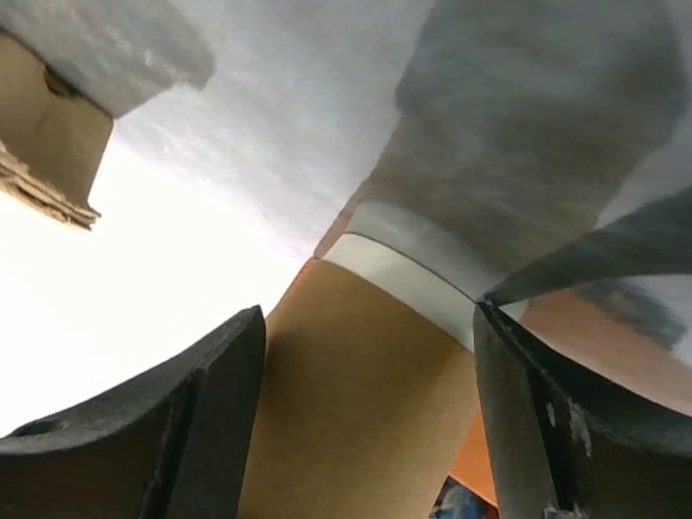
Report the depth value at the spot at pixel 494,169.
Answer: 77 mm
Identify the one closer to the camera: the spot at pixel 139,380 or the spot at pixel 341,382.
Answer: the spot at pixel 139,380
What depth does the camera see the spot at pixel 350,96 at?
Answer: 86 mm
